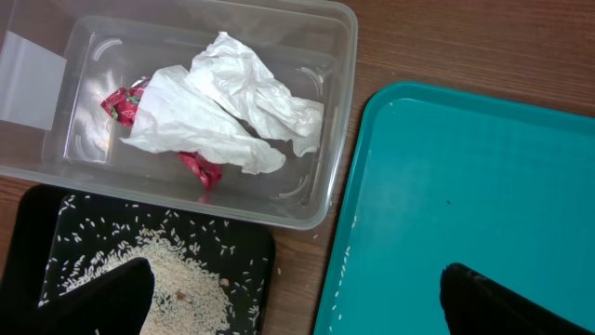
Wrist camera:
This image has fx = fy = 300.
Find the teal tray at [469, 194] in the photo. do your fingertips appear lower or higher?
Lower
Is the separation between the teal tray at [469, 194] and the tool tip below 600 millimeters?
Yes
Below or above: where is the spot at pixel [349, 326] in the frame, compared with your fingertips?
Below
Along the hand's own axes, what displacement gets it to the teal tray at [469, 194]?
Right: 186 millimeters, then down: 96 millimeters, then forward: 210 millimeters
